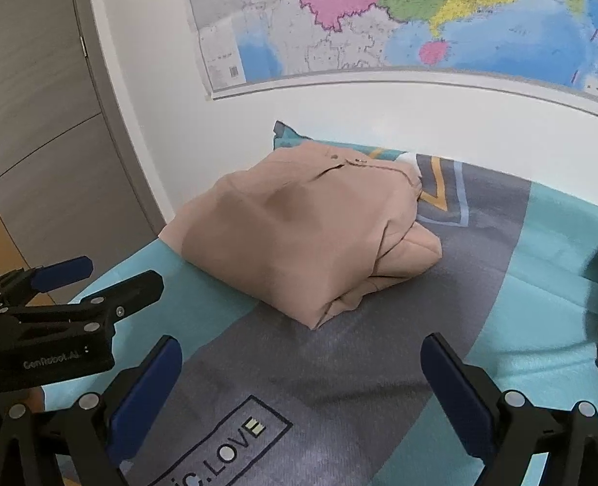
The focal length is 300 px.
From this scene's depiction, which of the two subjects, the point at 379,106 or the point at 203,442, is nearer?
the point at 203,442

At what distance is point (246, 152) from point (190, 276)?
428 mm

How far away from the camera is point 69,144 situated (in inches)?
38.13

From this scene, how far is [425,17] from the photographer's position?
0.243 m

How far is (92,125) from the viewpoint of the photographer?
3.381 ft

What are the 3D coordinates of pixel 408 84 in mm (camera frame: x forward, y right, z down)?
(315, 136, -199)

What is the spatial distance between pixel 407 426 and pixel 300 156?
1.265 feet

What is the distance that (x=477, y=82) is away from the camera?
0.823 feet

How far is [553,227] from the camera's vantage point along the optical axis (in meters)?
0.242

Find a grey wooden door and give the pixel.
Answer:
(21, 110)

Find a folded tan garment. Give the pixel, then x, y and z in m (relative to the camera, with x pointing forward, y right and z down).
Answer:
(308, 231), at (0.251, 0.008, -0.010)

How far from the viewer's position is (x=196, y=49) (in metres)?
0.567

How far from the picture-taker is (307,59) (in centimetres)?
39.8

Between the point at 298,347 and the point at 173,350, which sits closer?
the point at 173,350

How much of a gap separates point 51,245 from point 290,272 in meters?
1.332

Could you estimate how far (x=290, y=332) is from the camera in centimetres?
23.5

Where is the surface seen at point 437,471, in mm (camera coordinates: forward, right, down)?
(121, 81, 132)

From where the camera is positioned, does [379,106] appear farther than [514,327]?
Yes

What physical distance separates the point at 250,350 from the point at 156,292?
0.324ft
